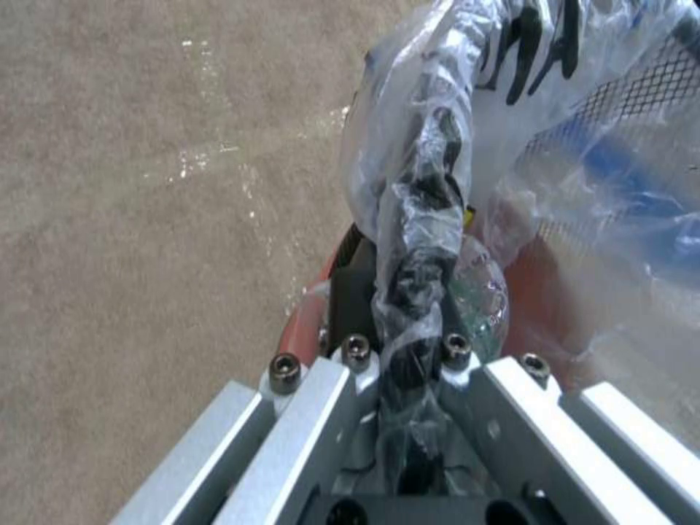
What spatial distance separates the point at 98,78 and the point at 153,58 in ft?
0.284

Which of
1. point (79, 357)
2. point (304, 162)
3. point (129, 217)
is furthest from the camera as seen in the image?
point (304, 162)

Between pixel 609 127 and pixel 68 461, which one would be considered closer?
pixel 609 127

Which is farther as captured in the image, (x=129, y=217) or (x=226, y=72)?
(x=226, y=72)

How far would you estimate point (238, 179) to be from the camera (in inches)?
22.80

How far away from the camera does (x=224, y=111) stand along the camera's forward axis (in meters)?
0.612

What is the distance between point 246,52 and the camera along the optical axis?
0.677 m

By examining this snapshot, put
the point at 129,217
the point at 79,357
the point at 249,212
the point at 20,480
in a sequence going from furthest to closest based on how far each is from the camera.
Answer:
the point at 249,212 > the point at 129,217 > the point at 79,357 > the point at 20,480

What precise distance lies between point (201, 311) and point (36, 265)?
0.193 metres

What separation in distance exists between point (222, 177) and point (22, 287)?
0.872 ft

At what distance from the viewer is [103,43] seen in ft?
1.864

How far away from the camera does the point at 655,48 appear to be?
13.9 centimetres

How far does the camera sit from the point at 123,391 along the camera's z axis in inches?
16.71

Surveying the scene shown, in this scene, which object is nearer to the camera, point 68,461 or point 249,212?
point 68,461

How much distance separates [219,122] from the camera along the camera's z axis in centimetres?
60.1

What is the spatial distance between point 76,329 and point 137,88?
30.1 centimetres

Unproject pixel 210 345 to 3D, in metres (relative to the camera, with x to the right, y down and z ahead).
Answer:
(-0.189, 0.084, 0.478)

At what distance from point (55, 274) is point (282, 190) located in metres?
0.316

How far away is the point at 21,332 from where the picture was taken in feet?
1.333

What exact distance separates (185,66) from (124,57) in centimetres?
9.0

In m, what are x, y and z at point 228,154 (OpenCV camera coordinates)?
(-0.202, -0.131, 0.586)

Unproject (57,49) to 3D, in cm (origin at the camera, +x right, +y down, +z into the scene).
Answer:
(-44.3, -23.9, 53.6)

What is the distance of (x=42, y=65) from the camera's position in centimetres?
51.9
